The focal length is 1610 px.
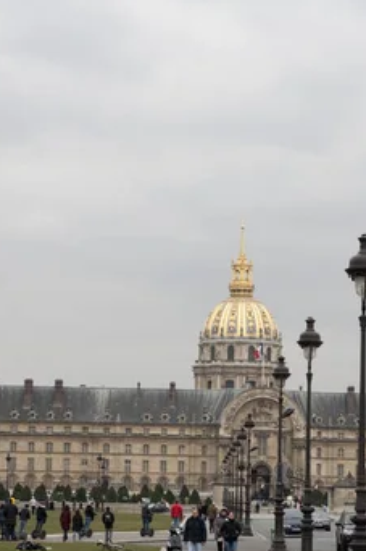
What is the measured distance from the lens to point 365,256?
23.0m

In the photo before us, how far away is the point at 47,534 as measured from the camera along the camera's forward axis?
2442 inches

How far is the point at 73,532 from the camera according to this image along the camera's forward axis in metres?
62.6

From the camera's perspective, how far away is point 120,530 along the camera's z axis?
70.7m

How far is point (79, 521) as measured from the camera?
55.2 metres

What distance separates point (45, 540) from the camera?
5300 centimetres

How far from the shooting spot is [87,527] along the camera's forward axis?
2197 inches

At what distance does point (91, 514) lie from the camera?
57.9 metres

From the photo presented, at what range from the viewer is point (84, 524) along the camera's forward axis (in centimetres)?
5551

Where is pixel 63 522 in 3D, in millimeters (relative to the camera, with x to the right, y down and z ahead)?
(-3933, 8130, 52817)
